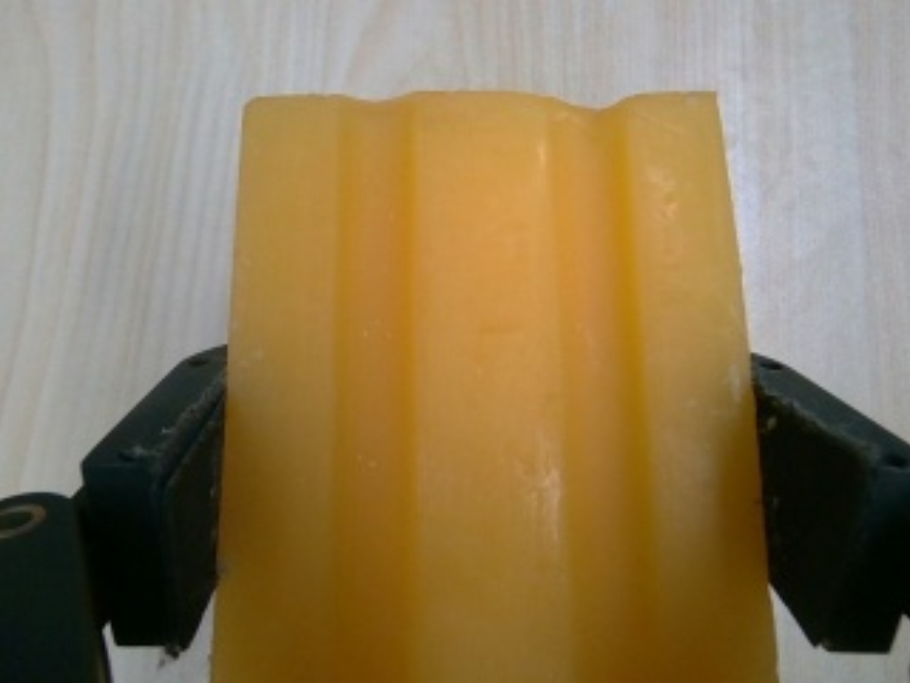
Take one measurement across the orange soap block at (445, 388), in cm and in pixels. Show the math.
Real size ≈ 6.5 cm
Opposite edges: (228, 388), (749, 388)
Apparent size = 749 − 228 = 521 px
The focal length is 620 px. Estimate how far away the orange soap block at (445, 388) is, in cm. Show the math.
Distance from the camera = focal length × real size / apparent size = 620 × 6.5 / 521 = 7.7 cm
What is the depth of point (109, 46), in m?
0.199
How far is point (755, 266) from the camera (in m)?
0.176
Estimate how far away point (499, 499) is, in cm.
7.3
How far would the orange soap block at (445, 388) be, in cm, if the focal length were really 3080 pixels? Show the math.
Distance from the camera = focal length × real size / apparent size = 3080 × 6.5 / 521 = 38.4 cm
